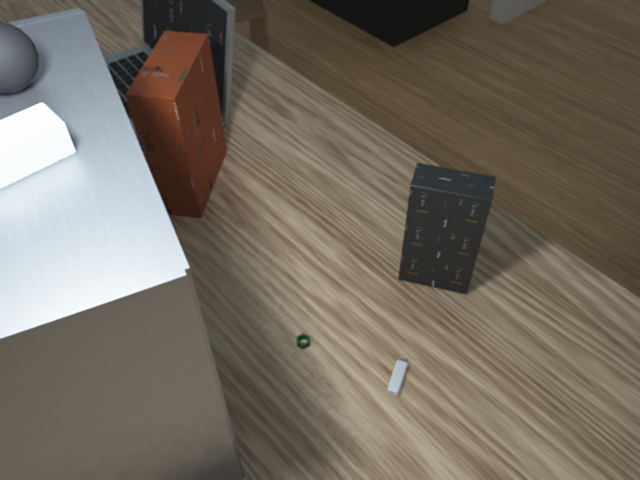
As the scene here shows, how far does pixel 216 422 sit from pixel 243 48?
0.871 meters

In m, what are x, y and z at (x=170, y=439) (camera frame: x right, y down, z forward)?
(-0.125, 0.167, 0.516)

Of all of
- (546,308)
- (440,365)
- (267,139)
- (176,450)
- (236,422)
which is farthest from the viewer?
(267,139)

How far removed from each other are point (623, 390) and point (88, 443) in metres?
0.575

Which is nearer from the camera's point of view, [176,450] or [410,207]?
[176,450]

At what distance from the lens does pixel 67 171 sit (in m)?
0.454

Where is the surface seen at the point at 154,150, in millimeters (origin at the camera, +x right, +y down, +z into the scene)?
(-219, -118, 813)

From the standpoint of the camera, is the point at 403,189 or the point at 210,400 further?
the point at 403,189

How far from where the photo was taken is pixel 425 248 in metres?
0.758

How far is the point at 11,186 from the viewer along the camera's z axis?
0.443 m

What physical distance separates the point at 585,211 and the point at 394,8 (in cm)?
120.6

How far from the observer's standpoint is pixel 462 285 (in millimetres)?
788

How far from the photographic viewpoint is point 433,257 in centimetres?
76.6

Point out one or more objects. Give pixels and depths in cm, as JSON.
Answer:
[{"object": "plug", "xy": [397, 376], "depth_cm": 71.2}]

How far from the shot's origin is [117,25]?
1.281 meters

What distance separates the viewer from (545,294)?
2.620ft

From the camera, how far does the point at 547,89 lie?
2528mm

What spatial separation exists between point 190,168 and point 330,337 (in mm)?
295
